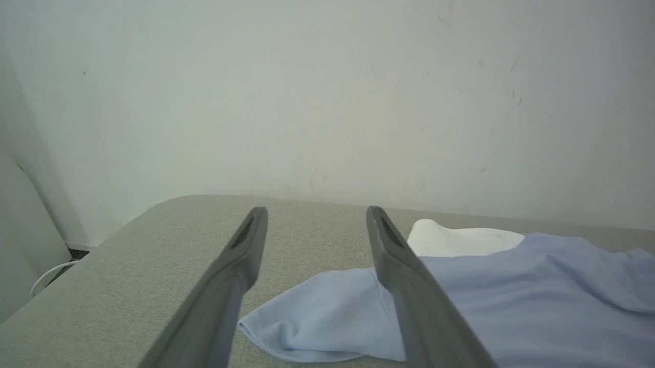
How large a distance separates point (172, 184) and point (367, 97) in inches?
21.43

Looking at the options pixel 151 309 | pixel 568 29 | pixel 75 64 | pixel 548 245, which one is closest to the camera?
pixel 151 309

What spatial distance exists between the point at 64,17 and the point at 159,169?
1.241ft

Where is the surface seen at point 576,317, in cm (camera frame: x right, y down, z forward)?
(25.2, 13.7, 23.7)

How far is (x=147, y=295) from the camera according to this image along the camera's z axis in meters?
0.27

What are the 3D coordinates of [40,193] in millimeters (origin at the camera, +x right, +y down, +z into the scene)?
(-858, 40, 728)

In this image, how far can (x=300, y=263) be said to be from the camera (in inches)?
12.06

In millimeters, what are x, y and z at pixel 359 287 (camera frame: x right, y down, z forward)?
(36, 111, 261)

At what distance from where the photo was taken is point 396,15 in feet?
1.49

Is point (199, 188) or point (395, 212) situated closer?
point (395, 212)

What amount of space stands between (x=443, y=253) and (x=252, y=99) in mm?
467

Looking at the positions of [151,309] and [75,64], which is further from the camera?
[75,64]

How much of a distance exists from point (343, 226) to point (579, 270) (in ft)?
0.94

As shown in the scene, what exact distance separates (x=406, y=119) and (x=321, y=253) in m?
0.36

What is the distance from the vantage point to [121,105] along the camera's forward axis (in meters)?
0.58

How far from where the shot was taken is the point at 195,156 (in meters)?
0.62

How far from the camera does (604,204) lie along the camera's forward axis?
578 mm

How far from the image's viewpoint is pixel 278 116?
0.56m

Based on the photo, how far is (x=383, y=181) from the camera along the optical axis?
60.8cm

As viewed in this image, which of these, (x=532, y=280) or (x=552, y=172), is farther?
(x=552, y=172)

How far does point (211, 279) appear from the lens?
70 millimetres

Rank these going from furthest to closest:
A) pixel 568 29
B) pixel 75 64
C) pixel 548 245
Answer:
1. pixel 75 64
2. pixel 568 29
3. pixel 548 245

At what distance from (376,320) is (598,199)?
27.80 inches
